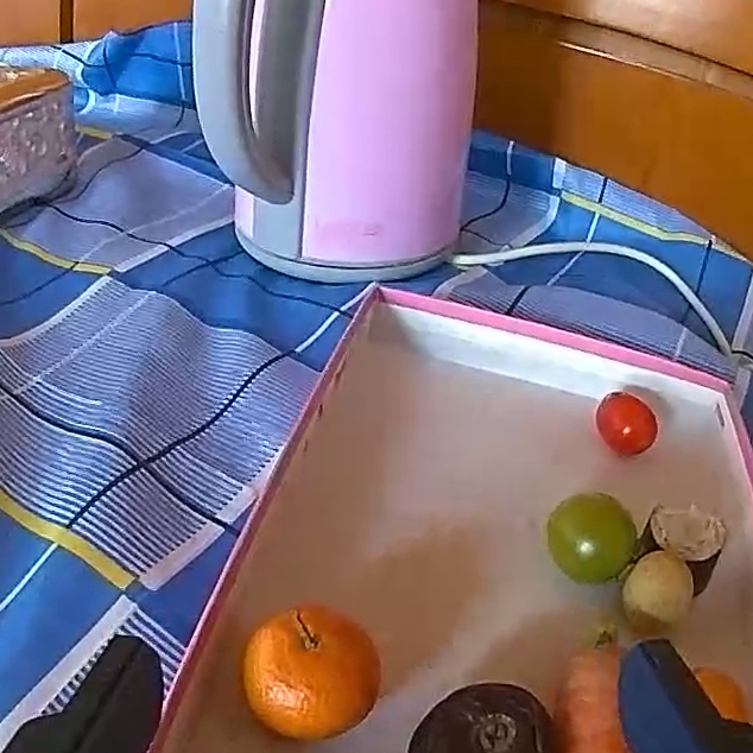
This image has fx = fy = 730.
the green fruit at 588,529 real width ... 0.03 meters.
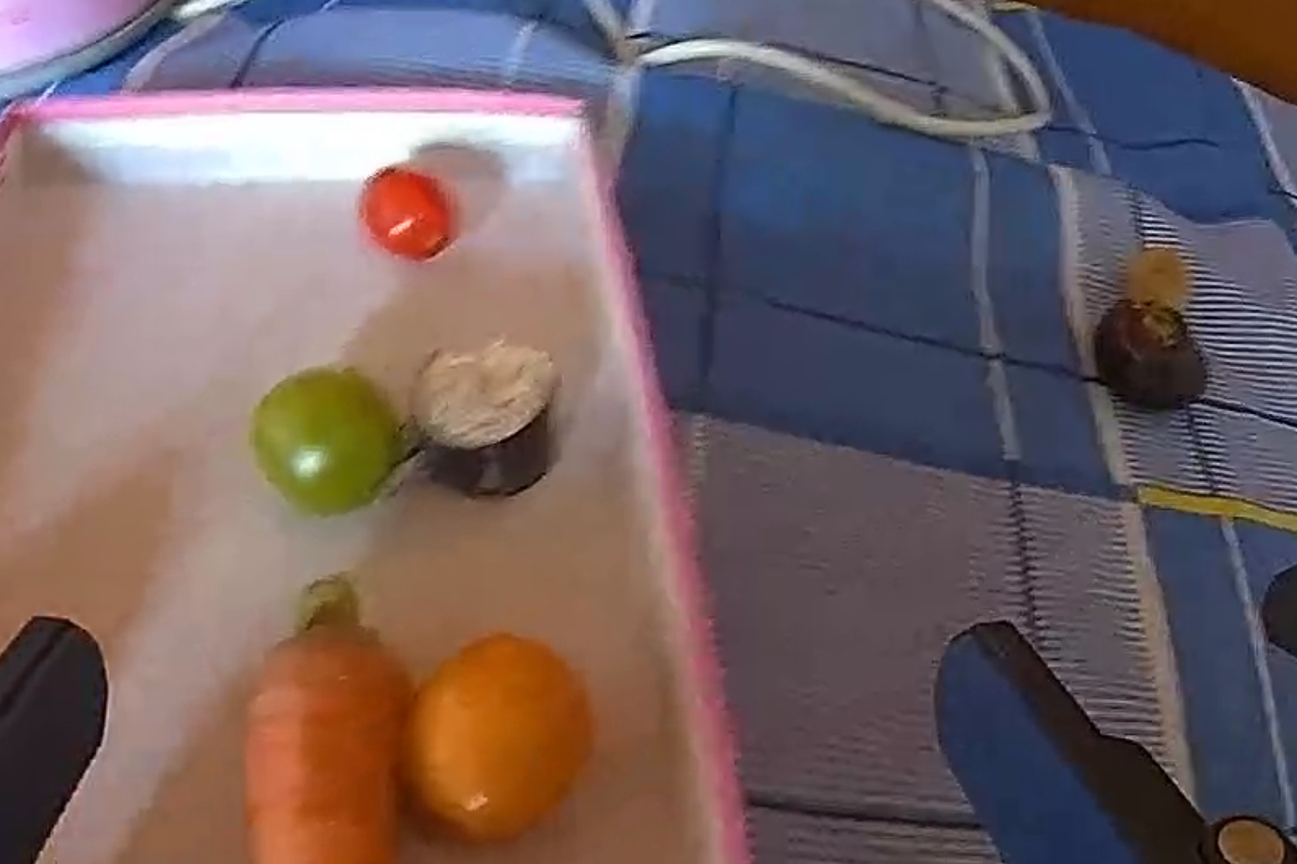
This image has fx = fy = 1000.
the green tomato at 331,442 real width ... 0.03 meters.
